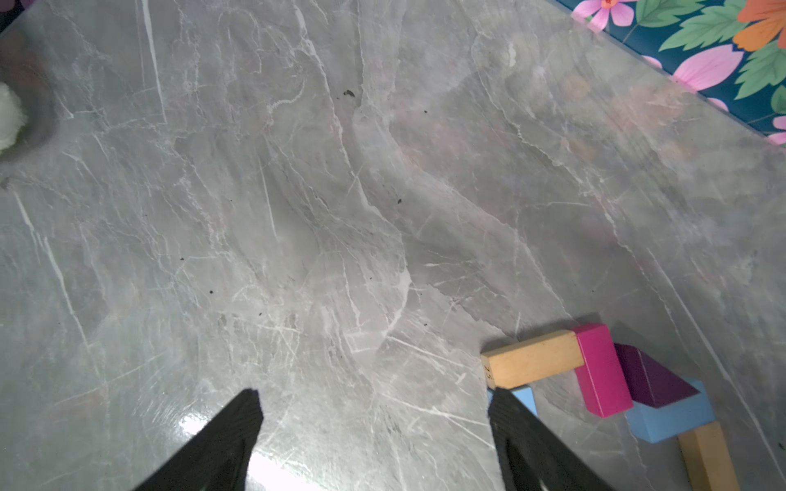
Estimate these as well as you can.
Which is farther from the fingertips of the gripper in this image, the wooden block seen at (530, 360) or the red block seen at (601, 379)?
the red block

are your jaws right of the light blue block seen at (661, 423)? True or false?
false

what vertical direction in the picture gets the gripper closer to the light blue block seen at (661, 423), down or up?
down

